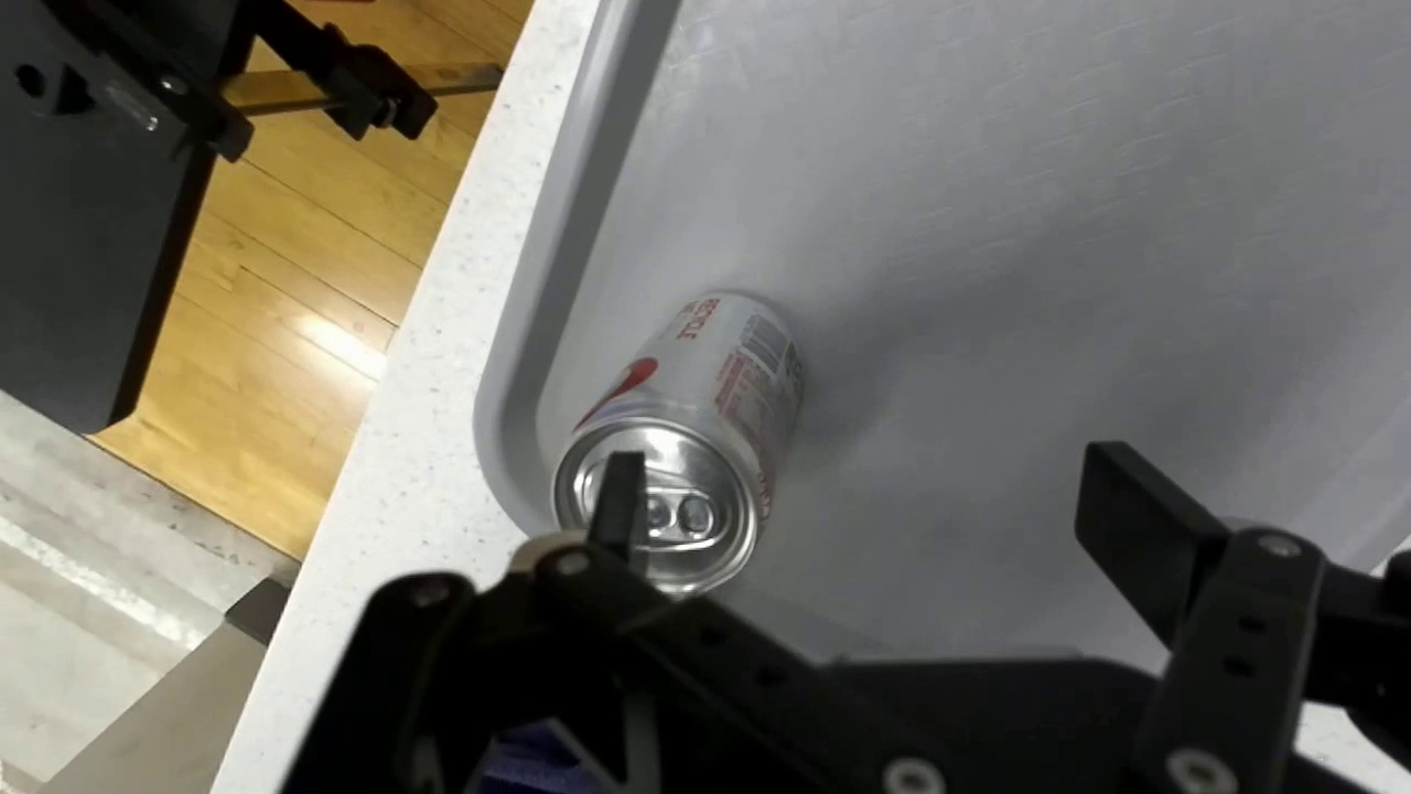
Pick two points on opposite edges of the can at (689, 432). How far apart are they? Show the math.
Actual size ~ 5.1 cm
Opposite edges: (613, 385), (774, 486)
Apparent size = sqrt((774 - 613)**2 + (486 - 385)**2) = 190 px
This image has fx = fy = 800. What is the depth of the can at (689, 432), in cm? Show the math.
Depth = focal length * actual size / apparent size = 800 * 5.1 / 190 = 21.5 cm
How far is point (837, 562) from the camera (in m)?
0.326
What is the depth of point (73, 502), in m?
1.648
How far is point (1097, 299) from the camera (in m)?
0.266
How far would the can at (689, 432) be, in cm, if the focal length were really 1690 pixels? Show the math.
Depth = focal length * actual size / apparent size = 1690 * 5.1 / 190 = 45.4 cm
